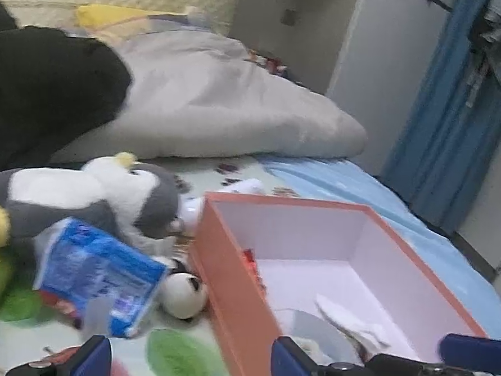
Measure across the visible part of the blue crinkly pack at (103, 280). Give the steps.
Physical size ~ 15.2 cm
Opposite edges: (35, 243), (150, 306)
Size in pixels = sqrt((150 - 35)**2 + (306 - 243)**2) = 131 px
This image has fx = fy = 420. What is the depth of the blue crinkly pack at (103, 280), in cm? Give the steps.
Depth = focal length * physical size / size in pixels = 420 * 15.2 / 131 = 48.7 cm
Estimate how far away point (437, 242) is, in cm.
88.7
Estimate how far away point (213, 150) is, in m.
0.882
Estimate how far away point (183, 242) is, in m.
0.673
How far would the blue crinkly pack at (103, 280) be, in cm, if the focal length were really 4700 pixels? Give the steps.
Depth = focal length * physical size / size in pixels = 4700 * 15.2 / 131 = 545.3 cm
